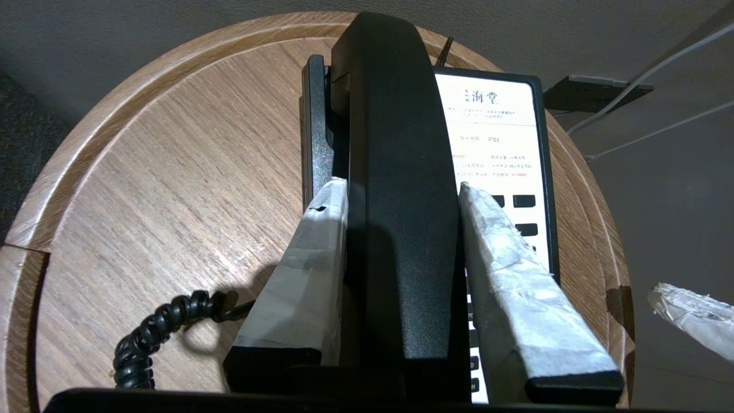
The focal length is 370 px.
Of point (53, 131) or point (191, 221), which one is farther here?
point (53, 131)

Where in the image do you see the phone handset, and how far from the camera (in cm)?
(402, 143), 10.8 cm

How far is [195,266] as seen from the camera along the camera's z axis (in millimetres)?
223

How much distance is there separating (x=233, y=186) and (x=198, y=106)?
0.059 meters

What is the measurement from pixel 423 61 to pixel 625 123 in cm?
84.6

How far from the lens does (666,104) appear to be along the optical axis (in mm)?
691

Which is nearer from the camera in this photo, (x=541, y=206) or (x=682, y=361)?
(x=541, y=206)

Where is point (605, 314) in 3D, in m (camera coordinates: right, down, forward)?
(0.183, 0.080, 0.287)

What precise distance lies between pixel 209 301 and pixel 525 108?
23.1 cm

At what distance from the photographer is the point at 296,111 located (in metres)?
0.260

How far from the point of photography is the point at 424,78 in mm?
122

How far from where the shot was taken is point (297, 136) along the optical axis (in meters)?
0.257

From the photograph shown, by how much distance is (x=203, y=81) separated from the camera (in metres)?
0.247

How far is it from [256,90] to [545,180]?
0.202 meters

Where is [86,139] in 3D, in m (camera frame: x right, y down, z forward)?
(-0.166, -0.043, 0.216)

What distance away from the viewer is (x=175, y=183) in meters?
0.230

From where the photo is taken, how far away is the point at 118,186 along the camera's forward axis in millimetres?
221

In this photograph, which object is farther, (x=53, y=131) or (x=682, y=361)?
(x=682, y=361)
